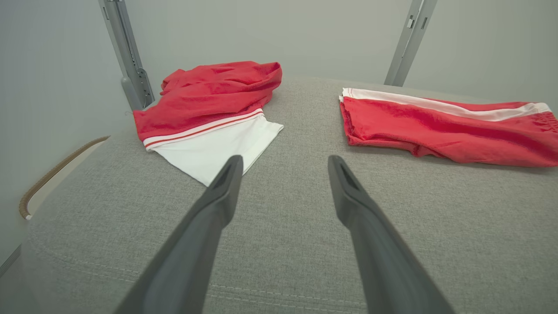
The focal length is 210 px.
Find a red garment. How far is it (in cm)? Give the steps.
Pixel: (214, 93)
Endpoints: (134, 118), (281, 74)
Size in pixels = sqrt((281 - 134)**2 + (118 - 74)**2) = 153 px
Real size ~ 22.6 cm
Depth = focal length * real size / size in pixels = 210 * 22.6 / 153 = 31.0 cm
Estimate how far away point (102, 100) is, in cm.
64.6
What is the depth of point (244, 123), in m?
0.311
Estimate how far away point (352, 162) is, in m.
0.268
